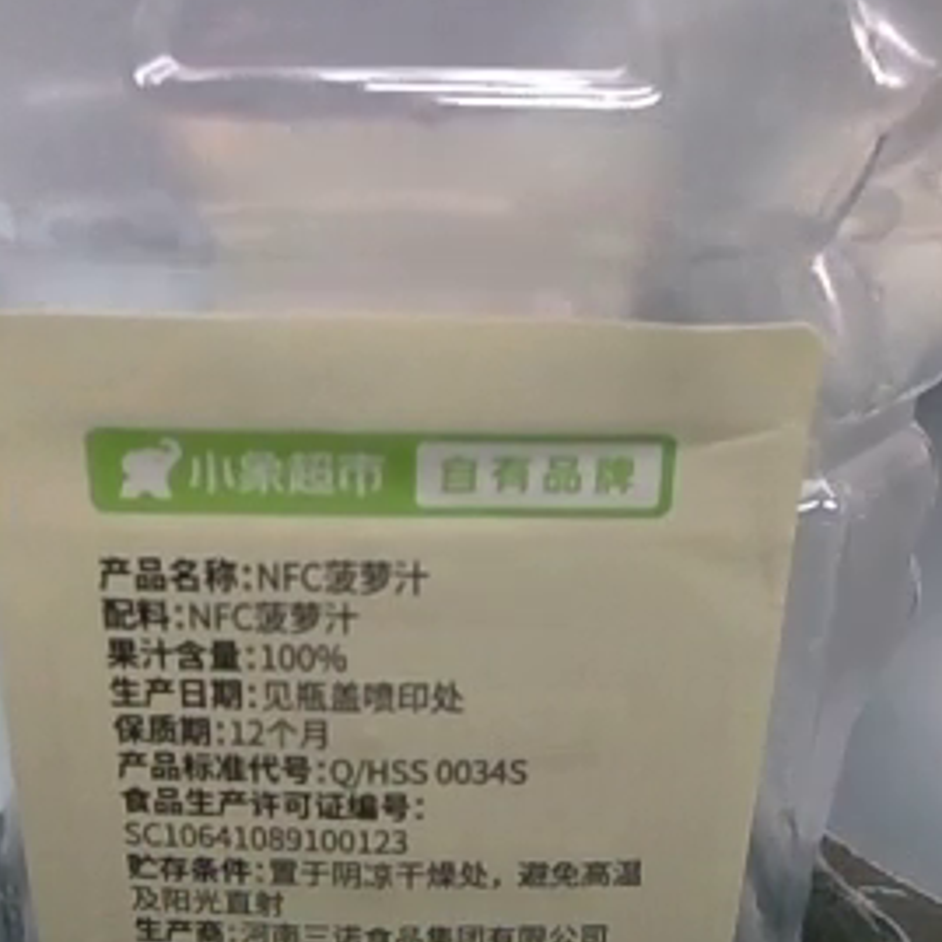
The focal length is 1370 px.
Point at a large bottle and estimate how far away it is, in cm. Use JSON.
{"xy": [516, 57], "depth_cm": 8.5}
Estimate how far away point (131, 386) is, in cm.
8.5
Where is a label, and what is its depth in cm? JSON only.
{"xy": [390, 618], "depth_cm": 9.0}
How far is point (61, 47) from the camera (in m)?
0.085
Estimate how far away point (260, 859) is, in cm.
9.8
